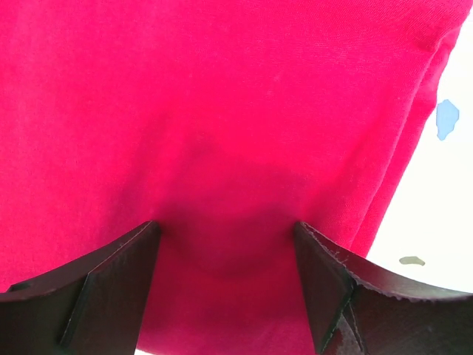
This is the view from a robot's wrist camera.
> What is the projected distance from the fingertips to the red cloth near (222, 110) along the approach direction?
37 millimeters or so.
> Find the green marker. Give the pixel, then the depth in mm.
I can't see the green marker here.
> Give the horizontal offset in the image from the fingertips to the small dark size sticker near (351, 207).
There isn't a small dark size sticker in this view.
